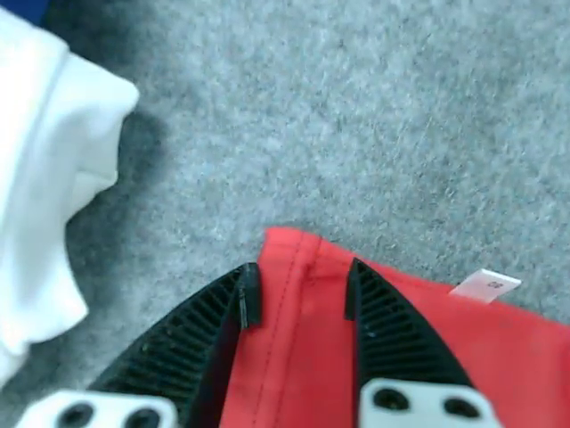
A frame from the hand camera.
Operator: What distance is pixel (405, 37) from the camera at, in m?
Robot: About 0.134 m.
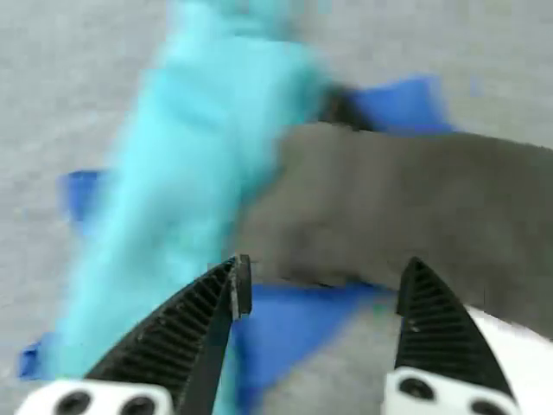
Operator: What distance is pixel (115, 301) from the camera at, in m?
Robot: About 0.202 m.
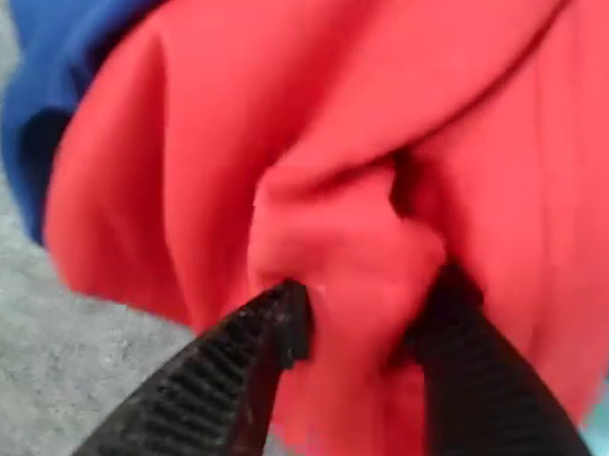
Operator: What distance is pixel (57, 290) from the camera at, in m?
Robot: About 0.202 m.
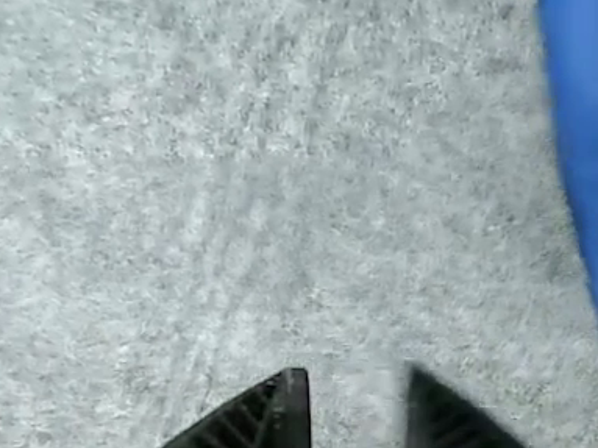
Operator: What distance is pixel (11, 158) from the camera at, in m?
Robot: About 0.195 m.
